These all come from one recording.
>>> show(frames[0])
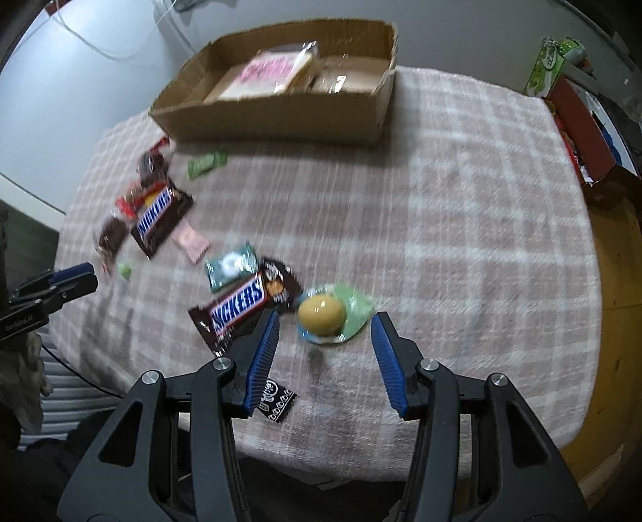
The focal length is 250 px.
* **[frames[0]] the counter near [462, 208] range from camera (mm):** 172
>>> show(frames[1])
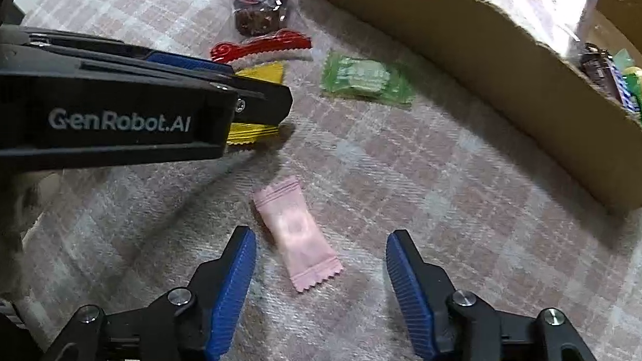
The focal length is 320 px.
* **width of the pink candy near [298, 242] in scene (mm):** 21
